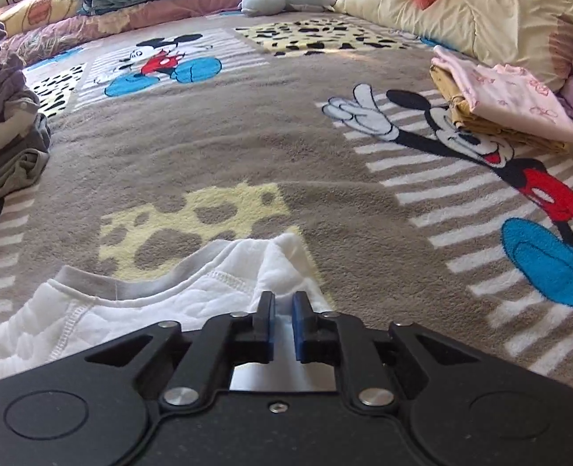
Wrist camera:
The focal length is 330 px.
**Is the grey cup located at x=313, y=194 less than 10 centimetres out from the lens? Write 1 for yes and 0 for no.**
Not visible.

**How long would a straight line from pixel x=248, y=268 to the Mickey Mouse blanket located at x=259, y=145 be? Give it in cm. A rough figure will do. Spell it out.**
Fourteen centimetres.

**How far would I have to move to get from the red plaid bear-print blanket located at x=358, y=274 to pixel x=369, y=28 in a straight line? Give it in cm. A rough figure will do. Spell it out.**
No red plaid bear-print blanket in view.

